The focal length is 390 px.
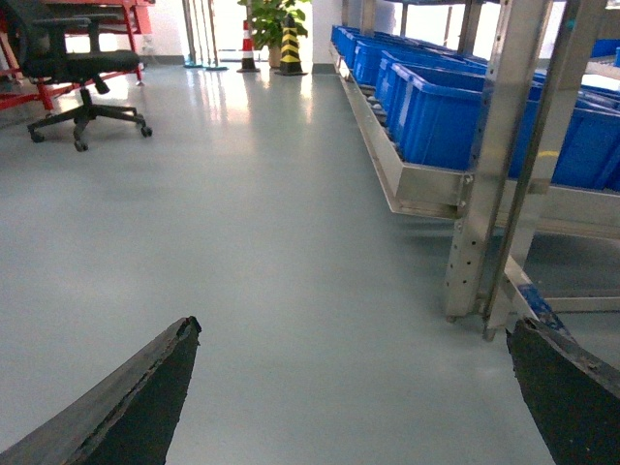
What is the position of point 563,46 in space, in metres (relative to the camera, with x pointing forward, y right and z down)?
(0.575, 0.368, -0.291)

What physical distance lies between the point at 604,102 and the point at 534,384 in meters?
1.068

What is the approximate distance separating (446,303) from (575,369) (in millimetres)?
874

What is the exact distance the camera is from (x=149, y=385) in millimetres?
80

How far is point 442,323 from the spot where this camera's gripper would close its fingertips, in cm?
89.5

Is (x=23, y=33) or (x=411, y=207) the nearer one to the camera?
(x=411, y=207)

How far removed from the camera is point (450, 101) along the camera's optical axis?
2.453ft

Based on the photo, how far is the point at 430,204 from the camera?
0.839 m

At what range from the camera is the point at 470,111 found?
2.475 ft

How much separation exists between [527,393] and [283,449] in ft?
2.154

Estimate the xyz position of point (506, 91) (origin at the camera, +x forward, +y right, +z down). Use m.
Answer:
(0.651, 0.320, -0.252)

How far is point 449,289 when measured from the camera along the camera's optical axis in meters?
0.881

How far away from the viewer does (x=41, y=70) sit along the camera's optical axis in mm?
1920

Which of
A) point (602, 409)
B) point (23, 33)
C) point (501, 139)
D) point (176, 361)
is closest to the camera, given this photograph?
point (602, 409)

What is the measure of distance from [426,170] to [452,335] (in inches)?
15.33

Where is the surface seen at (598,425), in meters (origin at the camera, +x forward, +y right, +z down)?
(0.071, 0.052, 0.034)

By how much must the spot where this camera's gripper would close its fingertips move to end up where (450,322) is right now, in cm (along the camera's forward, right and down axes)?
(82.8, 31.4, 17.3)

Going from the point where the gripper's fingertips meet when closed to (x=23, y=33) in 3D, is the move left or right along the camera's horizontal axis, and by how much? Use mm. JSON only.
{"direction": "left", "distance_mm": 1409}

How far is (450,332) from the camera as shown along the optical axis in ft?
2.954

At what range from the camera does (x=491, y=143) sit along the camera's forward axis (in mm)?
700

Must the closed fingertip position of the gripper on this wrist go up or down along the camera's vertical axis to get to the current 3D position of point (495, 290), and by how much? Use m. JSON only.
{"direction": "down", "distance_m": 0.082}

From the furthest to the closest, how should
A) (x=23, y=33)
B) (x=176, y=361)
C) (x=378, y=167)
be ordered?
(x=23, y=33), (x=378, y=167), (x=176, y=361)

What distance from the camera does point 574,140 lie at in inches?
31.62

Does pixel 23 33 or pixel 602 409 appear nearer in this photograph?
pixel 602 409

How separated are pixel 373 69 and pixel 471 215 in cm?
103.5

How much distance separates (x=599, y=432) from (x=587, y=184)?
97.8 cm

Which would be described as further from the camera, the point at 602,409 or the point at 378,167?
the point at 378,167
